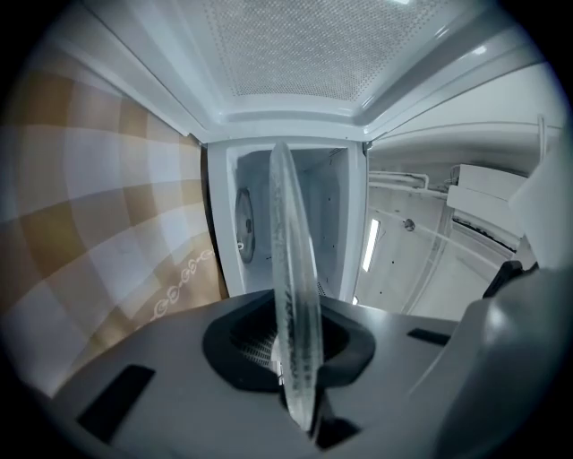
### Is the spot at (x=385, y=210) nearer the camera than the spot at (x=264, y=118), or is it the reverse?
The spot at (x=264, y=118).

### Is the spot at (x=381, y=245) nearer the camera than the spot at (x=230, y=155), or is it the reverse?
The spot at (x=230, y=155).

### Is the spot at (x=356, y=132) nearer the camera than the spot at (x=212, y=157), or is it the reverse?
The spot at (x=356, y=132).

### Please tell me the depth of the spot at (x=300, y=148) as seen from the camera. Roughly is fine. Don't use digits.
Eighteen centimetres.

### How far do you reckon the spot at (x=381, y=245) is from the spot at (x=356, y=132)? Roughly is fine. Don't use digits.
Four hundred two centimetres.

